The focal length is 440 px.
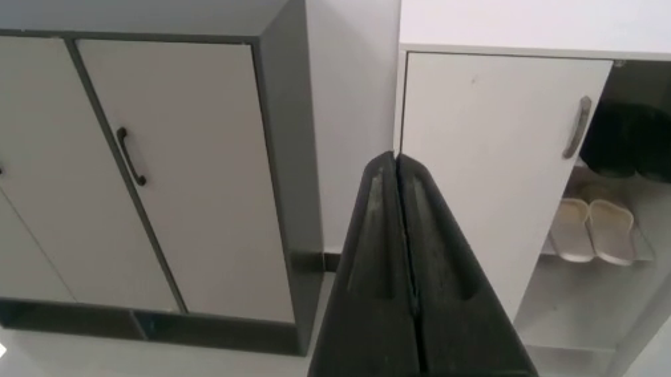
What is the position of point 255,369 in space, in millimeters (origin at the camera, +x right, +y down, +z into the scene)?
(-179, 406, 1007)

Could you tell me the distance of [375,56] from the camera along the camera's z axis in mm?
809

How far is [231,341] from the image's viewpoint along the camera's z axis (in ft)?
3.362

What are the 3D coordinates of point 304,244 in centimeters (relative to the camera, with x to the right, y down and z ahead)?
(-6.3, 11.5, 91.8)

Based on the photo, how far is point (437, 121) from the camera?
578 millimetres

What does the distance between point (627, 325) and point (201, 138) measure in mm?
837

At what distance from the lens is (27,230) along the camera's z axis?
855 millimetres

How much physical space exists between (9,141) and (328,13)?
547 mm

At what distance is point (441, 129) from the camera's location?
0.585 m

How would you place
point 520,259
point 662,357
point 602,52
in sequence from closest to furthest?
point 602,52
point 520,259
point 662,357

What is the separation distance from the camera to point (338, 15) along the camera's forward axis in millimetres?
774

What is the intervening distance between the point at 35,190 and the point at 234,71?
45.9 centimetres

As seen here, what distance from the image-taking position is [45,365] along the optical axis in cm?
104.7

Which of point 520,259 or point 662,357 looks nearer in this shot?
point 520,259

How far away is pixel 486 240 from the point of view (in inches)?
27.91

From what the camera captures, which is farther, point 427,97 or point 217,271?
point 217,271

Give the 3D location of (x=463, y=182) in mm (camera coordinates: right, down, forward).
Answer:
(185, -9, 638)

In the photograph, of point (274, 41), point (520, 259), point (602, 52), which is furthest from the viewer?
point (520, 259)

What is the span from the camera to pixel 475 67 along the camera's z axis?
1.713ft

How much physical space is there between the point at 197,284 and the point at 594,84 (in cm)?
75.9

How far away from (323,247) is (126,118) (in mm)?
631

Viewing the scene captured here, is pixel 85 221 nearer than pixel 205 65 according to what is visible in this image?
No

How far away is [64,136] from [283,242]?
1.213 ft
